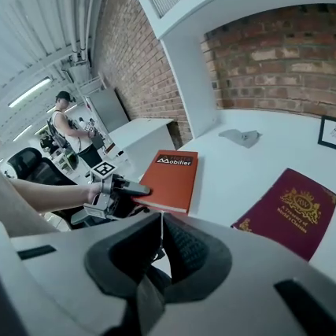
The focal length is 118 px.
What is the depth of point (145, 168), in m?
1.198
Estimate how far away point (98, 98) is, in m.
2.001
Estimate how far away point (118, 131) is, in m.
1.746
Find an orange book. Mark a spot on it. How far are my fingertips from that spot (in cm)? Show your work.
Where the fingertips would meet: at (157, 211), depth ~ 10.7 cm
Orange book: at (172, 180), depth ~ 37.5 cm
Ahead = object depth - fingertip depth = 37.5 - 10.7 = 26.8 cm
Right of the fingertips ~ 3.2 cm
Down from the fingertips ~ 2.8 cm
Straight-line distance = sqrt(ahead**2 + right**2 + down**2) = sqrt(26.8**2 + 3.2**2 + 2.8**2) = 27.1 cm
